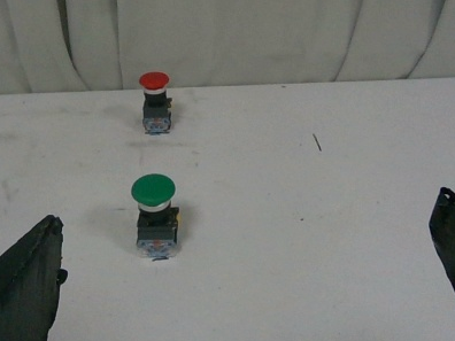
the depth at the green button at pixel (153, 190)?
~393 mm
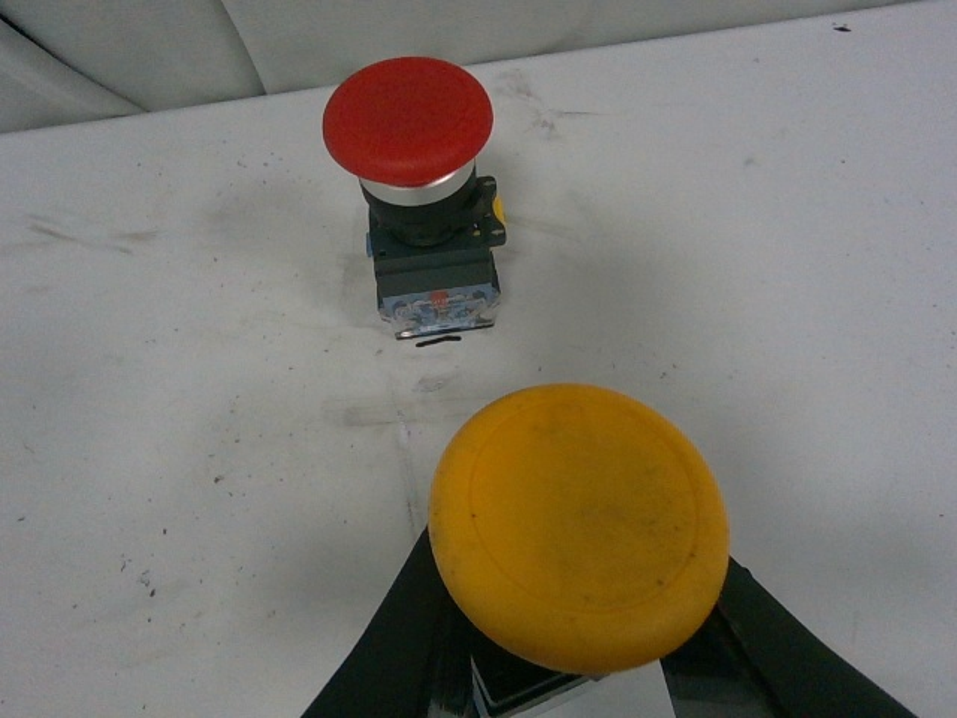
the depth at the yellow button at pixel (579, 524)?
~70 mm
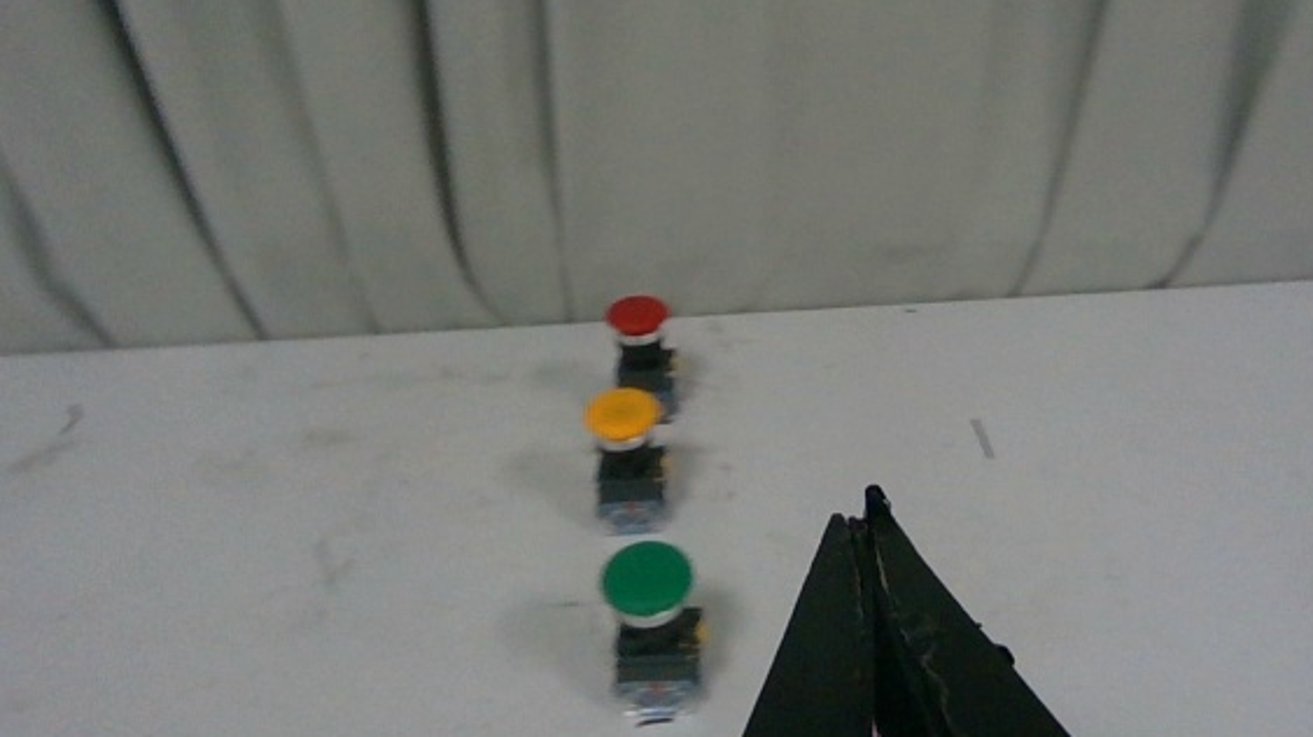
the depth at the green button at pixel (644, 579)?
~370 mm
